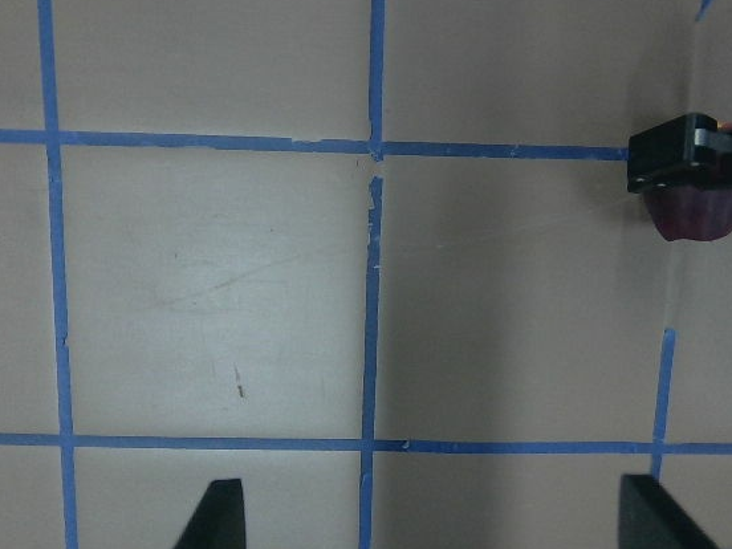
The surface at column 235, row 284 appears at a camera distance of 47.7 cm.
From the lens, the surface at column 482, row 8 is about 44.3 cm away.
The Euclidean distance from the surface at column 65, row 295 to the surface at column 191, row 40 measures 21.5 cm.
